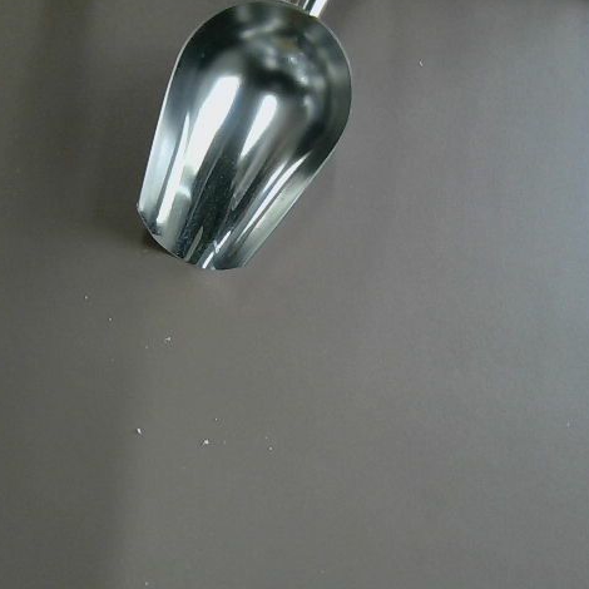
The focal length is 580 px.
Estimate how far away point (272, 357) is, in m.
0.348
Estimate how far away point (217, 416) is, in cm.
34.5
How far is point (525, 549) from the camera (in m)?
0.359
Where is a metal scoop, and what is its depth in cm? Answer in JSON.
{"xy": [258, 97], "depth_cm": 32.5}
